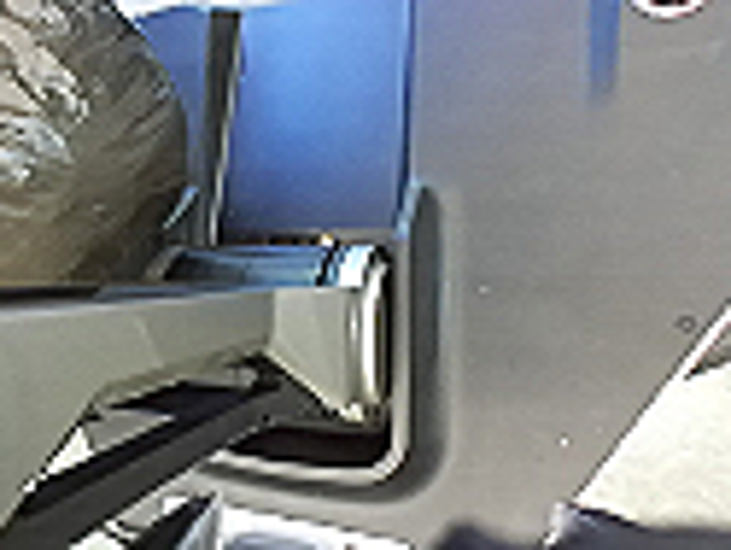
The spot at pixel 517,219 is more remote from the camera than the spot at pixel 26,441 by 9.6 in.
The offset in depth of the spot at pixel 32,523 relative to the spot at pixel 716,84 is -8.3 in.
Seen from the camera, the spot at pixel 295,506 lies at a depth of 15.5 in.
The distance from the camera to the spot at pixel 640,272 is 14.3 in.
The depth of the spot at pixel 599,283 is 14.5 in.
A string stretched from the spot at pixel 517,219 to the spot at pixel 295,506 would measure 10.5 in.
